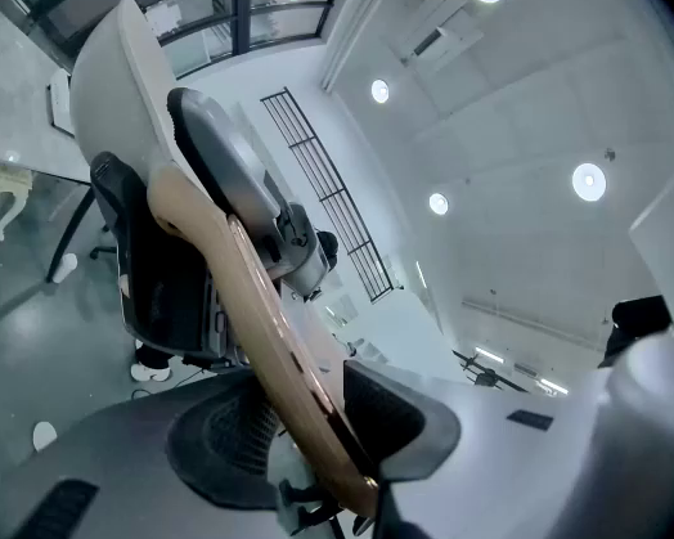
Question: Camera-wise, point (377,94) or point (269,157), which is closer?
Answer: Point (377,94) is nearer the lens.

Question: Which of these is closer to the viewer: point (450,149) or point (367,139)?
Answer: The nearer one is point (450,149).

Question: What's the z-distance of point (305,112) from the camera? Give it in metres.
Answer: Looks like 3.87 m.

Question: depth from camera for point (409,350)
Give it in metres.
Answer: About 3.79 m.

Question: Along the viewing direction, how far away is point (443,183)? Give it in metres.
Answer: 4.26 m.

